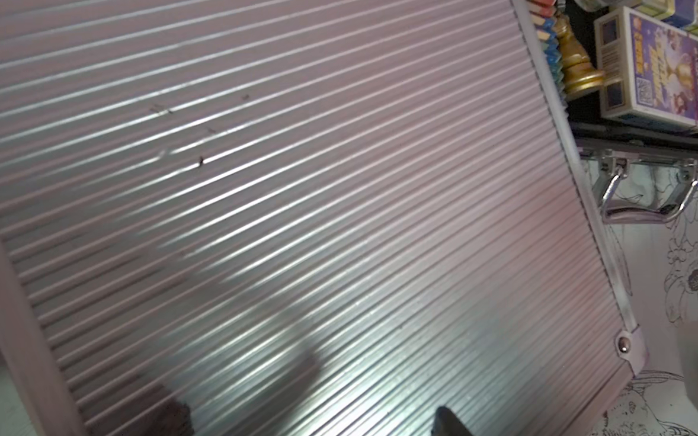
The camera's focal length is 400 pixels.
- Pixel (74, 290) is how far from the camera?
- Close to 0.088 meters.
- Estimate the camera's range to pixel (428, 223).
- Pixel (428, 223) sits about 0.139 meters away.
- How much more depth does pixel (670, 61) have than pixel (336, 229)?
- My estimate is 0.147 meters.
- Measure the straight-line distance from pixel (663, 365) to pixel (336, 229).
- It comes to 0.312 meters.
- Checking: how far is pixel (663, 365) from my camera right now?
- Approximately 0.313 meters.
- If I drew a straight line from pixel (670, 61) to pixel (488, 53), how long would it be?
- It's about 0.186 meters.
